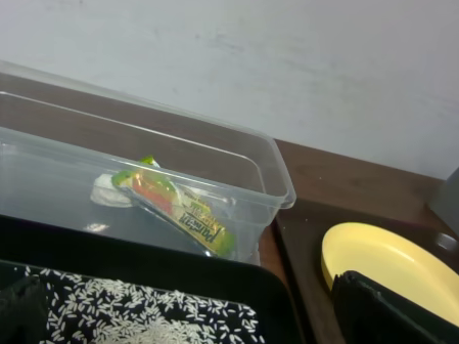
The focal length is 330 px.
how far left-right is the plate at pixel <363, 249> relative to the hand
Measure in centimetres. Roughly is fine. 22 to the right
How far forward until the jaws are level with the plate at pixel <363, 249> in centimetres? Roughly is fine. 25
